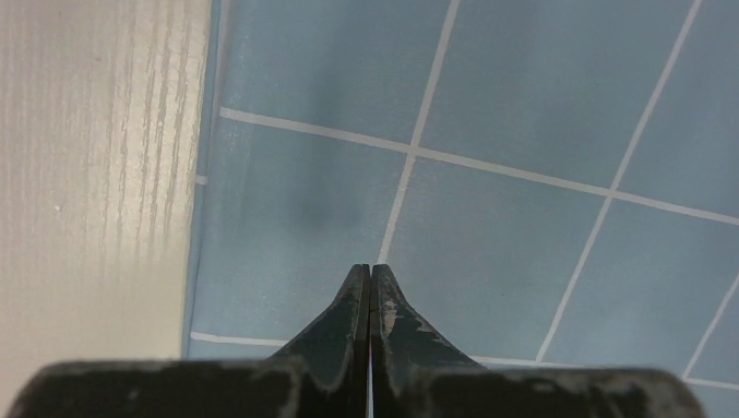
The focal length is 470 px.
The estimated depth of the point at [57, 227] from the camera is 152 mm.
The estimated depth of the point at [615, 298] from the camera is 199 mm.
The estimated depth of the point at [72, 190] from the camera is 148 mm.
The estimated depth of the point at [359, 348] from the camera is 83 mm.
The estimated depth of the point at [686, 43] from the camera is 162 mm.
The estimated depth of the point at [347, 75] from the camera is 149 mm.
